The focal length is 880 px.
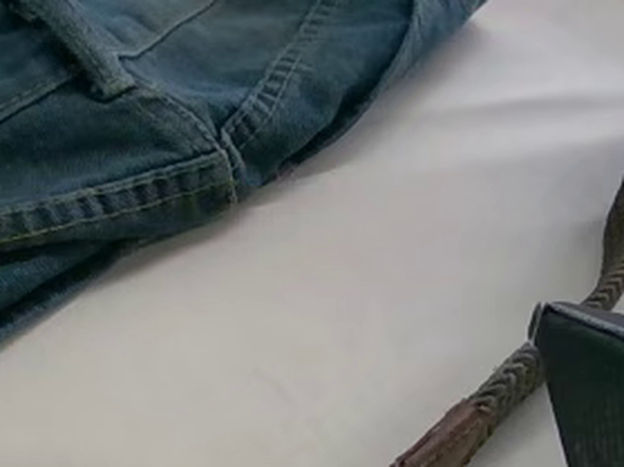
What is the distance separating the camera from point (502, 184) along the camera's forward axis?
0.336 m

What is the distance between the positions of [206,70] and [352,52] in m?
0.057

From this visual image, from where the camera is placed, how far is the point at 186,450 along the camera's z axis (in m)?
0.207

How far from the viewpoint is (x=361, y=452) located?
218mm

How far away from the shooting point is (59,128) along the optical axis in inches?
10.86

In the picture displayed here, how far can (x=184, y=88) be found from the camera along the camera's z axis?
0.317 metres

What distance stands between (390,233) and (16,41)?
138mm

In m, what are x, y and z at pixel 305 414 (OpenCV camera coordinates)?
(-0.002, 0.046, 0.224)

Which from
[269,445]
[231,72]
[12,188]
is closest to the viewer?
[269,445]

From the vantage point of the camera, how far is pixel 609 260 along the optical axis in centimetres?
29.1

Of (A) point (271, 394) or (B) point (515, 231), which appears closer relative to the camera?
(A) point (271, 394)

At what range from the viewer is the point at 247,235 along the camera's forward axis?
28.4cm

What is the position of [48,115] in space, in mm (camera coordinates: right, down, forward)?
(-84, -38, 276)

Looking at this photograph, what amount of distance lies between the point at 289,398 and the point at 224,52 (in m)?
0.171

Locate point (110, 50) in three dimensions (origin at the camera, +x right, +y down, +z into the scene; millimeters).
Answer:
(-72, -66, 314)

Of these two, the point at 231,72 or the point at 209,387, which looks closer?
the point at 209,387

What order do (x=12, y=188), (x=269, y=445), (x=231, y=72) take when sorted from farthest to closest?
(x=231, y=72)
(x=12, y=188)
(x=269, y=445)

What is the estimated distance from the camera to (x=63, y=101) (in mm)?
278

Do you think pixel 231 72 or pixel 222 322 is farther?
pixel 231 72

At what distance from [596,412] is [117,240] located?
197 millimetres

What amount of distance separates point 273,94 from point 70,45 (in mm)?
74

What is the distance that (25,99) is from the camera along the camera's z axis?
0.274 metres

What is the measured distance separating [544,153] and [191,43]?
14.4cm
